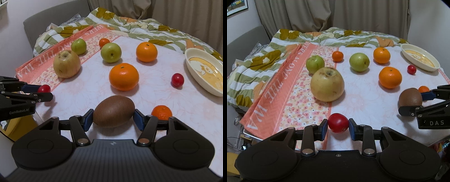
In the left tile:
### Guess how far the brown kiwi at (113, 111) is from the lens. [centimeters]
roughly 12.1 cm

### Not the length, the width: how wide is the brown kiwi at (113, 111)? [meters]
roughly 0.053 m

